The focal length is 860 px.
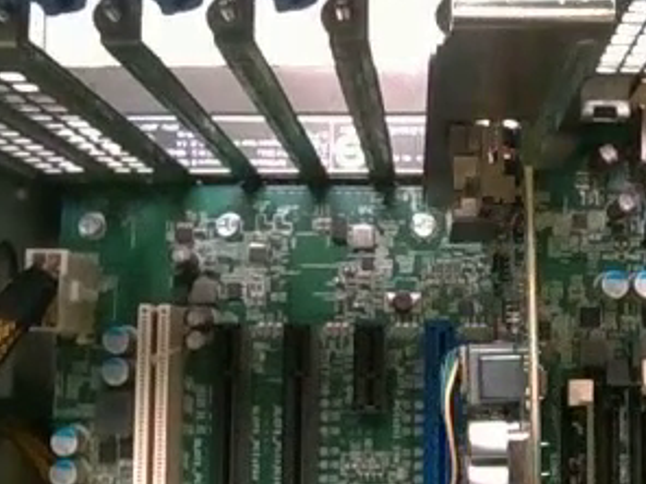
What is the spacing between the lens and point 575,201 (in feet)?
0.832

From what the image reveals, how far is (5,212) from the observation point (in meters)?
0.256

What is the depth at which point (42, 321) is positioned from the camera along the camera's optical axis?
24.3cm

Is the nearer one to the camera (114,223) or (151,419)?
(151,419)

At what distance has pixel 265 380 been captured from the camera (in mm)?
257

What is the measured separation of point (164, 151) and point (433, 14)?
0.105 m

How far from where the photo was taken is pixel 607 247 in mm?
250

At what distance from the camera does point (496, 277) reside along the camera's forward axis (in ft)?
0.820

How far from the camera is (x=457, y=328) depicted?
0.826ft

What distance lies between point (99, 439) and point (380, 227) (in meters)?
0.105

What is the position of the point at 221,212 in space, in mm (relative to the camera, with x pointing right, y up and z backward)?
(-30, 9, -267)

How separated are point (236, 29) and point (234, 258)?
0.115 metres

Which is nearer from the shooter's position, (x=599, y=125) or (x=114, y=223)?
(x=599, y=125)

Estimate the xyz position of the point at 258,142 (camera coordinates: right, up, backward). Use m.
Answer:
(-0.016, 0.026, -0.232)

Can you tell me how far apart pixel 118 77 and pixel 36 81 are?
0.053 ft

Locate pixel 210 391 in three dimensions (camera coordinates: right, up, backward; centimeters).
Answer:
(-3.3, -4.5, -25.8)

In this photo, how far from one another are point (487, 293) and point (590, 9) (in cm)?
13.8

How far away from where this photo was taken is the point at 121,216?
10.66 inches

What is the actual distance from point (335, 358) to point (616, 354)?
83mm

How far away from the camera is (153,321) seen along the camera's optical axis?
0.251 metres
